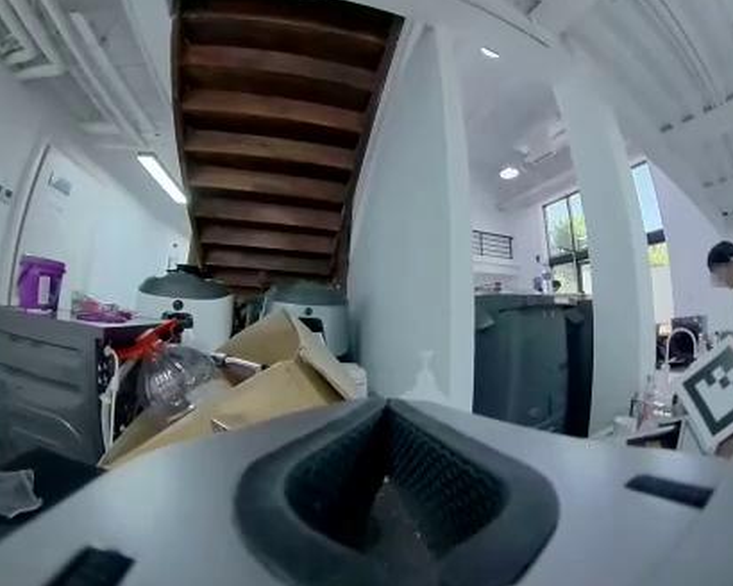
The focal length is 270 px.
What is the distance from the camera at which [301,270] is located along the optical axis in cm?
245.2

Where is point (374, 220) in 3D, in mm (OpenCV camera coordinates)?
(53, -502, 1816)

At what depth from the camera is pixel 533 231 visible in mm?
5247

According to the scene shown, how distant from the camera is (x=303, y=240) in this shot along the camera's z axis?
226.4 cm

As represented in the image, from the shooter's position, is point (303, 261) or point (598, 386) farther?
point (303, 261)

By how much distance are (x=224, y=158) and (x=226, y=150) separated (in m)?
0.092

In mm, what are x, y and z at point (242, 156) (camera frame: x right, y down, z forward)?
(-836, -893, 1581)

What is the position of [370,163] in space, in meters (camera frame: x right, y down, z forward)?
(0.028, -1.030, 1.995)

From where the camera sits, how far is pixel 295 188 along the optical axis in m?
1.839

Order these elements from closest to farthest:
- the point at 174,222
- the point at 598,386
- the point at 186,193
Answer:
1. the point at 598,386
2. the point at 186,193
3. the point at 174,222

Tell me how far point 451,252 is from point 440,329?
0.856 ft

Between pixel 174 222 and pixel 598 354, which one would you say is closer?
pixel 598 354

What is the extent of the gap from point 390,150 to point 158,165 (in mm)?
2260

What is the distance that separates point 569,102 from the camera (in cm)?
108.2

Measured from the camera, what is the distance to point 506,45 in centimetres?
97.3

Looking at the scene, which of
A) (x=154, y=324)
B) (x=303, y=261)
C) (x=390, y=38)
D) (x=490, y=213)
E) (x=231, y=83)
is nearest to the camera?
(x=154, y=324)

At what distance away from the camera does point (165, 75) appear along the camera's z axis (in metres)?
1.187

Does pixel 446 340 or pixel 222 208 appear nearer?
pixel 446 340

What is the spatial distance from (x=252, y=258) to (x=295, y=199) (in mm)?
736

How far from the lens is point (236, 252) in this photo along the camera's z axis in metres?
2.314

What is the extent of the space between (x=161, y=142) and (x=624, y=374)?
3642 mm

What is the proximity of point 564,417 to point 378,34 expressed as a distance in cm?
214.1

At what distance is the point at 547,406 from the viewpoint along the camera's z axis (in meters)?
0.949
